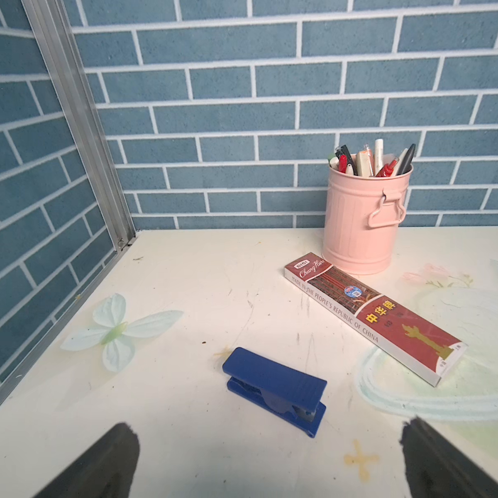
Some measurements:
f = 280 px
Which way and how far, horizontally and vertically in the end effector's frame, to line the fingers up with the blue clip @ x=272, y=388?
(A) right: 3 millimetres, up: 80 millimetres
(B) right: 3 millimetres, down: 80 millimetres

(B)

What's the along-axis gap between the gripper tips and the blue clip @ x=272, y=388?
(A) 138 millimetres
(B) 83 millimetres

(B)

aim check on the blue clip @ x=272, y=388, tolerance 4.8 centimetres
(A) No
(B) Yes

(A)

